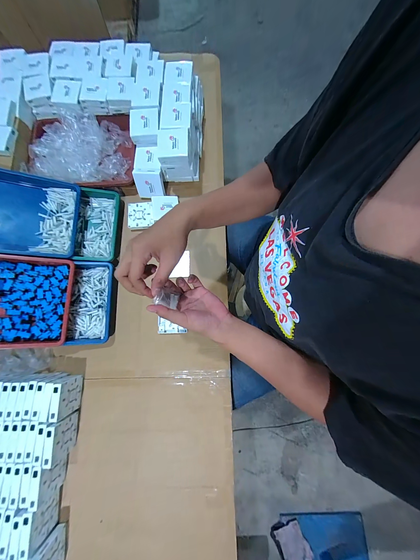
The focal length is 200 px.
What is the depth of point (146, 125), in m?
0.571
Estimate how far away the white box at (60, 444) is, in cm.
50.5
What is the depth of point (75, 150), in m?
0.608
